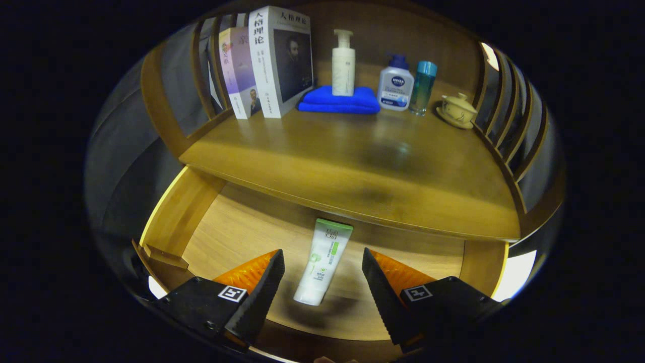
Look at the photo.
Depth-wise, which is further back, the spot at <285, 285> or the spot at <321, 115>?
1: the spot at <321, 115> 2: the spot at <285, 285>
1
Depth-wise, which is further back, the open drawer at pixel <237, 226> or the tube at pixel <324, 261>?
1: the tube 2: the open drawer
2
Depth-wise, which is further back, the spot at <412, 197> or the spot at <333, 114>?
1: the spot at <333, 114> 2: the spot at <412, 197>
1
